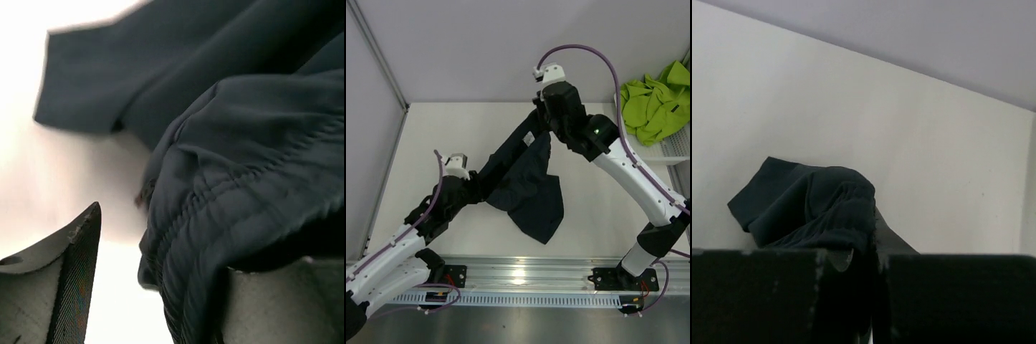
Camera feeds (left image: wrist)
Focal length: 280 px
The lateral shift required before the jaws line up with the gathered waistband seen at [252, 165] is 0.041 meters to the right.
